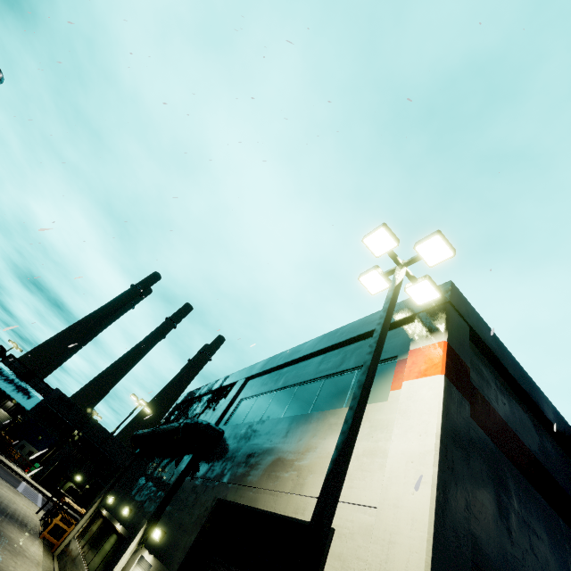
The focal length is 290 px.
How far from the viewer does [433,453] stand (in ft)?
15.6

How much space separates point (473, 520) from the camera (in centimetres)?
488

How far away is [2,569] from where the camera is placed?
9734 mm

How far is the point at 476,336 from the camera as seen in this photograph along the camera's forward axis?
7.82 metres

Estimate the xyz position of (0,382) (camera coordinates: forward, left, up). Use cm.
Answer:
(4766, 4758, -1616)

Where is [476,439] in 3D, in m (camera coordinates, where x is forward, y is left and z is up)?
(6.02, -4.03, -3.24)

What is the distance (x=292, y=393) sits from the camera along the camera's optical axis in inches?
427

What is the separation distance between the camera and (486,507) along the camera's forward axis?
17.2 feet

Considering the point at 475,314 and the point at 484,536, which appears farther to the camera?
the point at 475,314

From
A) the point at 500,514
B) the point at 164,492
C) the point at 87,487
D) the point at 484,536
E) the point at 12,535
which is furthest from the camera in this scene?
the point at 87,487

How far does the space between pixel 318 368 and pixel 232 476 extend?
14.7ft

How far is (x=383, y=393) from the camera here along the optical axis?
287 inches

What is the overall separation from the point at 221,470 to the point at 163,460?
7.54 m

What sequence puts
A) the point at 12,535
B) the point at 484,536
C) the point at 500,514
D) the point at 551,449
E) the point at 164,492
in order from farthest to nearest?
the point at 12,535 → the point at 164,492 → the point at 551,449 → the point at 500,514 → the point at 484,536

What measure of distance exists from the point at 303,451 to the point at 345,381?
2.40m

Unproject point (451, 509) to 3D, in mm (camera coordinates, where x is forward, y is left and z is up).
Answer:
(4367, -2545, -3432)

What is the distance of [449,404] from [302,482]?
3825 mm

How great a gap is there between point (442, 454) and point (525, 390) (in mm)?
5357

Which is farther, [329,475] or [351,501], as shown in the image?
[351,501]

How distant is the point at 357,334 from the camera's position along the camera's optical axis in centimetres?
990

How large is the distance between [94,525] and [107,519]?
2064 millimetres

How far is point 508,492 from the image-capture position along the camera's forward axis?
5879mm

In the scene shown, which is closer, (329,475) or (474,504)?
(329,475)
